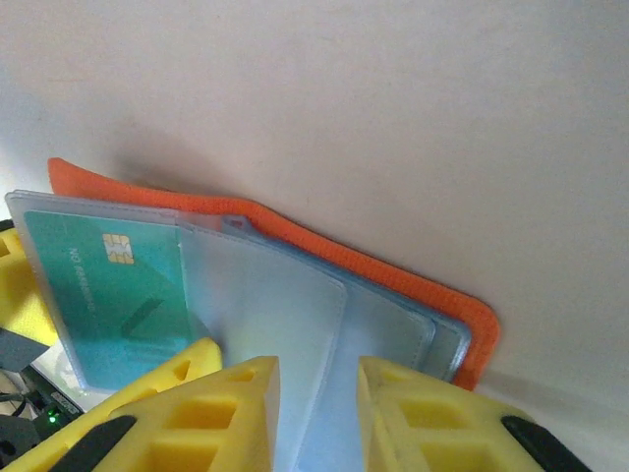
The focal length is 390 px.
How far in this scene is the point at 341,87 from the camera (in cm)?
8.1

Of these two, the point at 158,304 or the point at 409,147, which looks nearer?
the point at 409,147

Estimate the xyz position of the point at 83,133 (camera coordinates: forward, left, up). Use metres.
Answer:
(0.151, 0.090, 0.040)

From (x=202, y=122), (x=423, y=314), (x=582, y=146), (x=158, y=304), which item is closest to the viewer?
(x=582, y=146)

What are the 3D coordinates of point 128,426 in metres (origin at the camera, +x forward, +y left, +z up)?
(0.062, 0.030, -0.031)

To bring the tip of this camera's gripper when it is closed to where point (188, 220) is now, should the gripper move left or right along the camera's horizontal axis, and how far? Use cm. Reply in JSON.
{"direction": "left", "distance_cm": 3.8}

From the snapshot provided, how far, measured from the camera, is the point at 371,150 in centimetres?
8.3

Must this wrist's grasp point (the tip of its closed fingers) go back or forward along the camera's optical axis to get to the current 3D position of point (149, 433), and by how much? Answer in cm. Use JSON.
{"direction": "back", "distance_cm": 3.4}

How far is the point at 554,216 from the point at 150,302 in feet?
0.390

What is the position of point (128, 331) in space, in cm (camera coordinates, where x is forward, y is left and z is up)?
(13.9, 6.7, -3.5)

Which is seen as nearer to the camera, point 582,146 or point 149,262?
point 582,146

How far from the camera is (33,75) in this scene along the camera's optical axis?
15.4cm

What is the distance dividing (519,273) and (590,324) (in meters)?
0.015

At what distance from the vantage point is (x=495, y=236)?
0.246ft

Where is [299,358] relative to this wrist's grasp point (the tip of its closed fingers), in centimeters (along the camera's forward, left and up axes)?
(2.2, 0.5, -0.3)

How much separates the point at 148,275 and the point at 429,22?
0.349 ft

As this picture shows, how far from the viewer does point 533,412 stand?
86mm

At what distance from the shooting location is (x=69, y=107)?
14.8cm

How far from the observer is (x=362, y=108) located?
0.080 meters

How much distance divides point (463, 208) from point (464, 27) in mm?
32

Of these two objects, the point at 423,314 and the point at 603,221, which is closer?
the point at 603,221

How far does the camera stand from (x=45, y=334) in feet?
0.538

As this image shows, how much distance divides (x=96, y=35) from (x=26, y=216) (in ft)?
0.199

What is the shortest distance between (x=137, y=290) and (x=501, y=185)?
0.113 meters

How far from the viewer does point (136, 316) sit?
135mm

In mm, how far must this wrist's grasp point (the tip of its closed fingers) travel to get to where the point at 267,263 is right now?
32

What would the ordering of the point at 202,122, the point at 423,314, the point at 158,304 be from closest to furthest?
the point at 423,314 < the point at 202,122 < the point at 158,304
